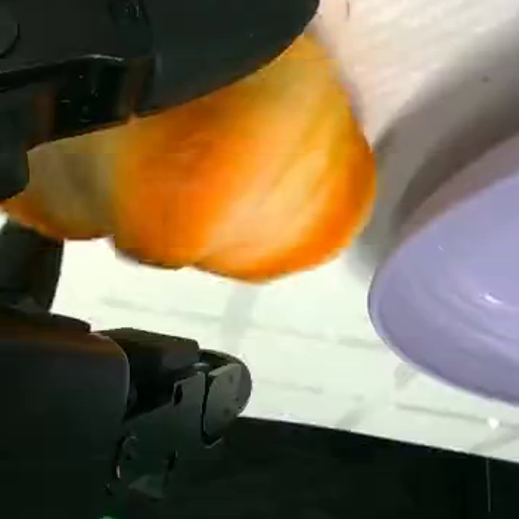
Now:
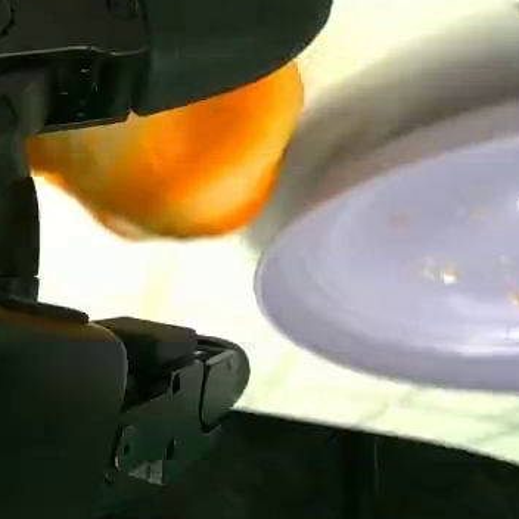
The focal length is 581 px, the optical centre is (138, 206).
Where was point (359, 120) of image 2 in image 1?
[516, 96]
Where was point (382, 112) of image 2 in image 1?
out of view
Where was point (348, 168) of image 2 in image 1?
[512, 157]
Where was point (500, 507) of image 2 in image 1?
out of view
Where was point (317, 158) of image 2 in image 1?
[455, 147]
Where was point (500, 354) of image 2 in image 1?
out of view
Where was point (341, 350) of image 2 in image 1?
[474, 376]
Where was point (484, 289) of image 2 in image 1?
out of view
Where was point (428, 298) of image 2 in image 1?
out of view
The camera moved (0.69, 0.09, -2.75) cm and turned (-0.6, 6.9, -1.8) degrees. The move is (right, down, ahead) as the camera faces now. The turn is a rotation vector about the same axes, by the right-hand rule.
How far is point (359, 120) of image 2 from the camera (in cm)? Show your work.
Match in image 1: (516, 96)
Lens distortion: too large to triangulate
Depth ≈ 16.9 cm
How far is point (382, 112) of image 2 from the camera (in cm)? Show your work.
Match in image 1: out of view, so can't triangulate
Depth ≈ 16.4 cm
